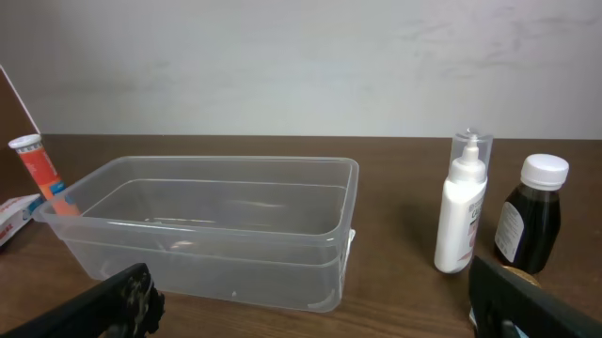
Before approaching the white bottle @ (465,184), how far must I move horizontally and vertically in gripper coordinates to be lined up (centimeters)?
Right by 13.9 centimeters / down by 4.7 centimeters
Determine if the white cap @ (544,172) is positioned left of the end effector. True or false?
False
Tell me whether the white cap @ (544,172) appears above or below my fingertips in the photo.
Above
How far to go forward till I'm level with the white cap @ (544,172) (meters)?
0.155 meters
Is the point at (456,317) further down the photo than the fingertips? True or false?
True
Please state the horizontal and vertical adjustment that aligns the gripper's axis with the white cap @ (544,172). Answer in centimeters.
Right by 20.2 centimeters / down by 3.6 centimeters
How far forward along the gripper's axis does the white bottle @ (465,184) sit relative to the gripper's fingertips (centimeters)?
15.5 centimeters
